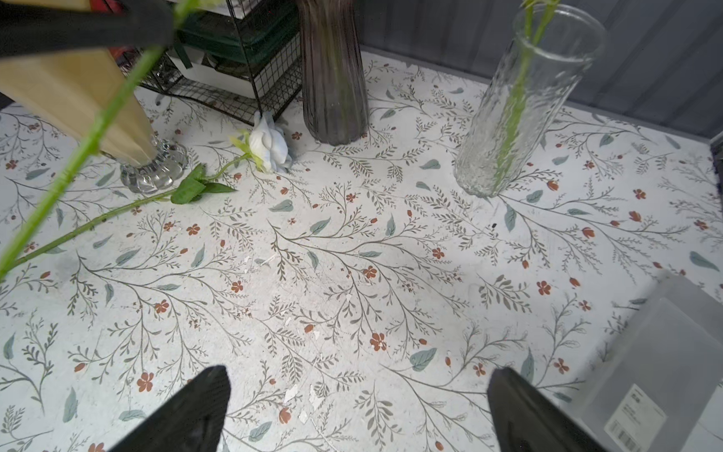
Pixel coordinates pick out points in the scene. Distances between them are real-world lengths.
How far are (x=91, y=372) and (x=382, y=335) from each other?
1.038 feet

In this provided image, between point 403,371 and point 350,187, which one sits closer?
point 403,371

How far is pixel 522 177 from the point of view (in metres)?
0.409

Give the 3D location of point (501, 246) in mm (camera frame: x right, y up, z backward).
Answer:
(181, -24, -362)

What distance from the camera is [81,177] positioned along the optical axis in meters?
0.418

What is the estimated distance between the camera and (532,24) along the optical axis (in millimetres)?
242

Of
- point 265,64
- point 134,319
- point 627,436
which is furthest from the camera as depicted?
point 265,64

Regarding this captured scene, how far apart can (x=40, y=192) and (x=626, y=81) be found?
90.0cm

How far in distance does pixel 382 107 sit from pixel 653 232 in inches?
16.31

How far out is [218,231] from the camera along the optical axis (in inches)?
14.82

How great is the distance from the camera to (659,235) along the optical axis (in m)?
0.365

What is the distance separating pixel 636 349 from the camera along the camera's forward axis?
11.11 inches

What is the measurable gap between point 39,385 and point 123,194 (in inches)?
8.89

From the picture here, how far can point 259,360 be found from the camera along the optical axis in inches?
12.07

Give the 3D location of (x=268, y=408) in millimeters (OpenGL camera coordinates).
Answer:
(-94, -172, -287)

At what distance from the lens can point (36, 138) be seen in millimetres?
454

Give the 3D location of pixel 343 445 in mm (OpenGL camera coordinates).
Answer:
(-17, -197, -273)

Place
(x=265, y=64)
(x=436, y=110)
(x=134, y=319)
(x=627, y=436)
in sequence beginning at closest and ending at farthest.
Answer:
(x=627, y=436) → (x=134, y=319) → (x=265, y=64) → (x=436, y=110)

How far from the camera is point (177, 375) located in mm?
301

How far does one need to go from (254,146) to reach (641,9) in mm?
546

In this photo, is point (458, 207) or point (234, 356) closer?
point (234, 356)

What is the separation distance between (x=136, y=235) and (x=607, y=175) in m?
0.666

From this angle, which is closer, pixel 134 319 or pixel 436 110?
pixel 134 319
